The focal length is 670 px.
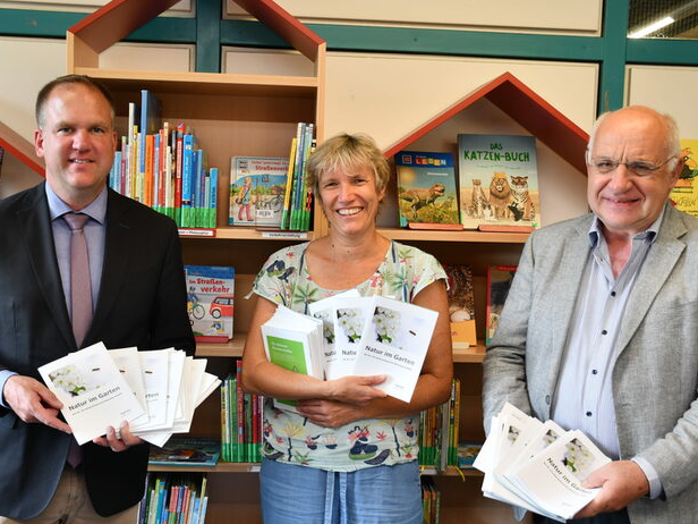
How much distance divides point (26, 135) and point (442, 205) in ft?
6.32

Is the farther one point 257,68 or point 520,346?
point 257,68

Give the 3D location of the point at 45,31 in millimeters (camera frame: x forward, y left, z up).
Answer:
(3067, 1383, 1052)

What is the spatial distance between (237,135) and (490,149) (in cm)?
117

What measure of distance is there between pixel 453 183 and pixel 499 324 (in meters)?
1.10

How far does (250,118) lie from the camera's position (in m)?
3.08

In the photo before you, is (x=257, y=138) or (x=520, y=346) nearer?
(x=520, y=346)

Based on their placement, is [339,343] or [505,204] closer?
[339,343]

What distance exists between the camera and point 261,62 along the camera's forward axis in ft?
10.3

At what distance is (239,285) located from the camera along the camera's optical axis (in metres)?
3.15

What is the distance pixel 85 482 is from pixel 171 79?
5.08 feet

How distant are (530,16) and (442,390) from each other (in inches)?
79.2

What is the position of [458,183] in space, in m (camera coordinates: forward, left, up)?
(3.06, -0.50, 0.36)

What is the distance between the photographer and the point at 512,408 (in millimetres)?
1848

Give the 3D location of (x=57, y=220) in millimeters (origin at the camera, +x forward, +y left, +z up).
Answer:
(1972, 861, 122)

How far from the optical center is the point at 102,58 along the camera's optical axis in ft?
10.0

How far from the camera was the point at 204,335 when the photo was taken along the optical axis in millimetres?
2845

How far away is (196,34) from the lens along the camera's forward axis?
3091 millimetres

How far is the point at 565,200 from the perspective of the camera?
10.7 feet

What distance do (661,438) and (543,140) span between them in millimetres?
1761

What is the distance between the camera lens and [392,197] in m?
3.09
